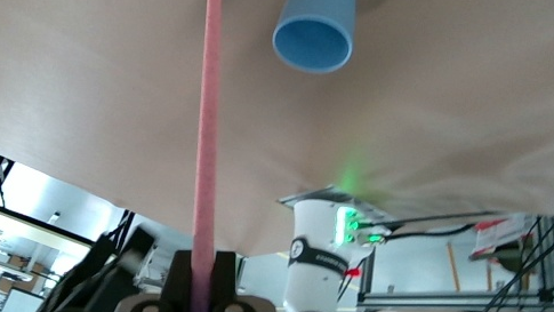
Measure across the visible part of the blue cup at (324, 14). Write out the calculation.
Real size ≈ 6.8 cm
Edges: (282, 10), (354, 17)
Apparent size = √((354 − 282)² + (17 − 10)²) = 72 px
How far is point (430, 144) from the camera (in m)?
0.70
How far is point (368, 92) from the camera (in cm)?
62.8
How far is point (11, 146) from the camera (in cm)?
123.8
